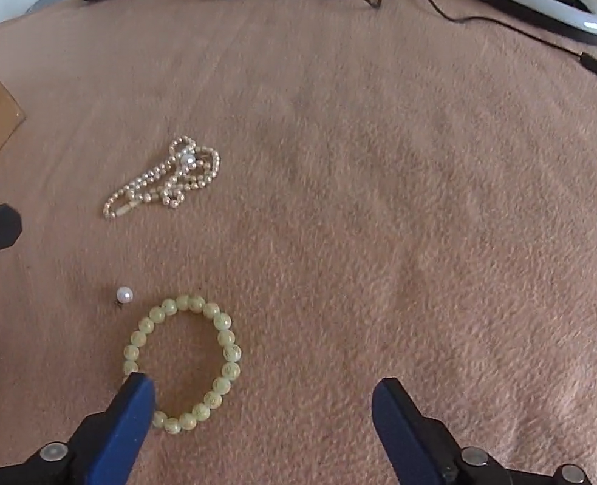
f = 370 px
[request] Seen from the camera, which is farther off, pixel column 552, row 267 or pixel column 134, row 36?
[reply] Pixel column 134, row 36
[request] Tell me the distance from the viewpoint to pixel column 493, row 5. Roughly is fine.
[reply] Approximately 29 cm
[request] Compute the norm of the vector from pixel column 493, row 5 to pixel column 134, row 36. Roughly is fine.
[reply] Approximately 36 cm
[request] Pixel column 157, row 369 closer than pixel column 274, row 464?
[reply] No
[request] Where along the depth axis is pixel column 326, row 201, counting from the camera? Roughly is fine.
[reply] Approximately 19 cm
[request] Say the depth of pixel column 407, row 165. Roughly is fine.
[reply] Approximately 20 cm
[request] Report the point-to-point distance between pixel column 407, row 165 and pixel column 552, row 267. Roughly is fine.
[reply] Approximately 10 cm
